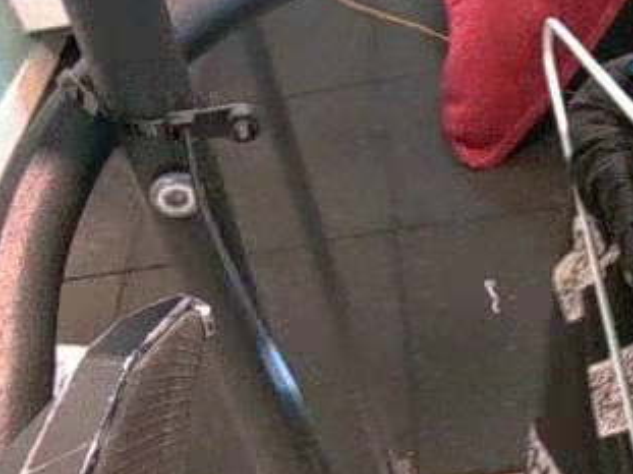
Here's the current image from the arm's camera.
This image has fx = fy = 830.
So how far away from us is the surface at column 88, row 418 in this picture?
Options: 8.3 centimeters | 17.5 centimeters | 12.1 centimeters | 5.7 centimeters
8.3 centimeters

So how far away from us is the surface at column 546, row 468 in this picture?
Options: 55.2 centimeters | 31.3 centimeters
55.2 centimeters

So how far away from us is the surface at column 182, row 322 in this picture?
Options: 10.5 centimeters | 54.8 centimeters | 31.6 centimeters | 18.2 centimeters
10.5 centimeters

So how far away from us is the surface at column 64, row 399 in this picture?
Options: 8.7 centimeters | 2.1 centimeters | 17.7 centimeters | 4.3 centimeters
8.7 centimeters

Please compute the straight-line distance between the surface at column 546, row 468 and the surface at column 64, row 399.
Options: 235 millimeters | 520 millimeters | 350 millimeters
520 millimeters

